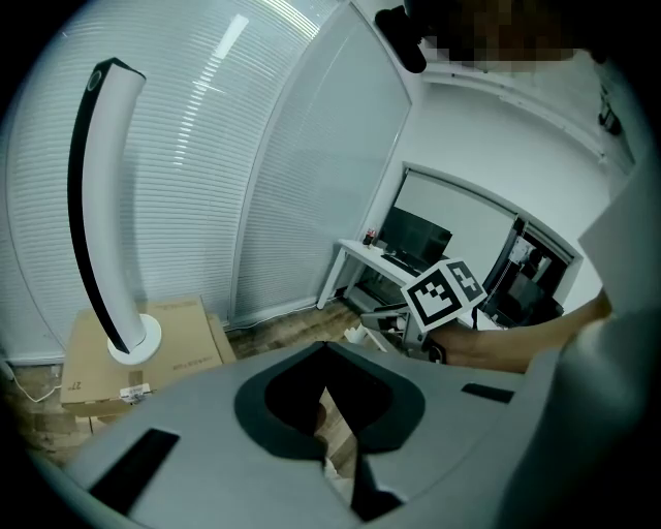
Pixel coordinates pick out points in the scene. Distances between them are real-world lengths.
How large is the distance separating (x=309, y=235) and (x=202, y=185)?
0.735 m

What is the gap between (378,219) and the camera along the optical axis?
1697 mm

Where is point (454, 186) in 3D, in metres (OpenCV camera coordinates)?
(1.339, -0.830, 1.285)

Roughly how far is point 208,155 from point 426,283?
2.682 feet

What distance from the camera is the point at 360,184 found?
48.12 inches

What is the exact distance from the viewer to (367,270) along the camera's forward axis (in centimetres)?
227.8

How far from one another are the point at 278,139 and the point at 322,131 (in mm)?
294

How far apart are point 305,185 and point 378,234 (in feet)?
4.066

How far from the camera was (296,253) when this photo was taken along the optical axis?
3.716 feet

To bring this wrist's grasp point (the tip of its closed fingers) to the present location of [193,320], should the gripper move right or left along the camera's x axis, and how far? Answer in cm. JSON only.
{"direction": "left", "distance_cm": 61.8}

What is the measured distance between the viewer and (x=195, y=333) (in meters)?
0.510

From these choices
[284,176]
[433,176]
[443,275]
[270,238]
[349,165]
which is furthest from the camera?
[433,176]

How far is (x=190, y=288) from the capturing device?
66.6 centimetres

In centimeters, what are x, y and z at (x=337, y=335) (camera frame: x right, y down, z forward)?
(7.9, 65.4, 136.2)

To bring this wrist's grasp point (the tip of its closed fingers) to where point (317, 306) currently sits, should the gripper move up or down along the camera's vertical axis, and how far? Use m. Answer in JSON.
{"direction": "down", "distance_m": 0.388}

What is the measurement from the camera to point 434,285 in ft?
0.502

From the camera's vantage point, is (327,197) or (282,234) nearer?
(282,234)

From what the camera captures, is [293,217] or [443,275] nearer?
[443,275]

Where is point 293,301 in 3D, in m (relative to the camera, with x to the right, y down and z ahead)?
(-0.322, 0.340, 1.402)

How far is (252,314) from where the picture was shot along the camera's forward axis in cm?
110.8

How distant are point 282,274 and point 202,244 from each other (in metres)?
0.593

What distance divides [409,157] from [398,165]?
0.595 ft

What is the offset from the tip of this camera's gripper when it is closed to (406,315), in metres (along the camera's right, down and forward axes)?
(0.102, 0.019, 0.091)

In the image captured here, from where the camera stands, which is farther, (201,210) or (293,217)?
(293,217)

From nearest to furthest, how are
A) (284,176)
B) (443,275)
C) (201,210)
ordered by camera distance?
(443,275) → (201,210) → (284,176)

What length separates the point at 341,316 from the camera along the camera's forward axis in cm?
162.4

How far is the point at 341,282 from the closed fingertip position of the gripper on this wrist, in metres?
1.756
